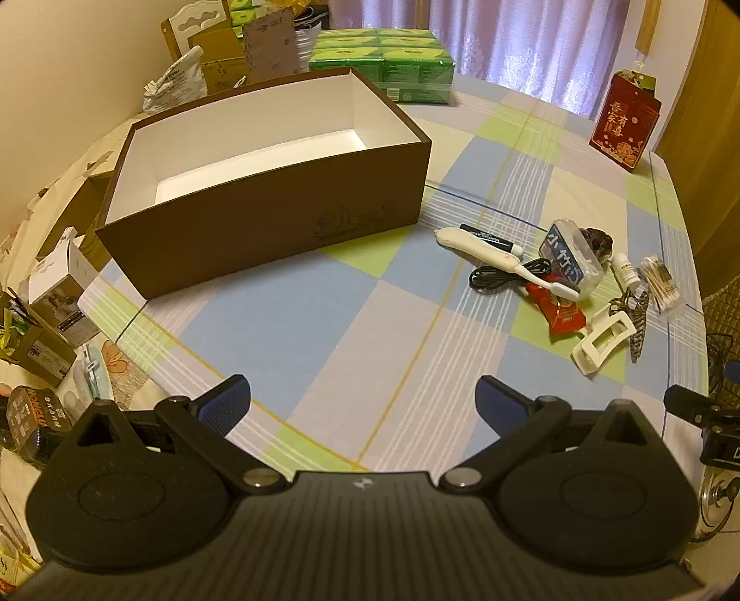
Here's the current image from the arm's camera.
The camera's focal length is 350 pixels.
Input: From where this photo was taken, how far away is pixel (453, 220)?
[a] 0.221 m
[b] 0.409 m
Output: b
Input: From where this photo was taken, how far away is pixel (364, 367)?
[a] 0.439 m
[b] 0.303 m
Output: b
Input: From where this photo was taken, how far away is pixel (230, 196)?
[a] 0.425 m
[b] 0.284 m
Output: b
Input: From where this photo was taken, how far away is pixel (437, 131)?
[a] 1.497 m
[b] 0.888 m
[c] 0.527 m
[d] 0.313 m
Output: c
Input: From where this photo was taken, how far away is pixel (266, 91)?
[a] 0.724 m
[b] 0.423 m
[c] 0.247 m
[d] 0.144 m
Output: b
Input: From where this photo was taken, how far away is pixel (117, 312)?
[a] 0.226 m
[b] 0.337 m
Output: b
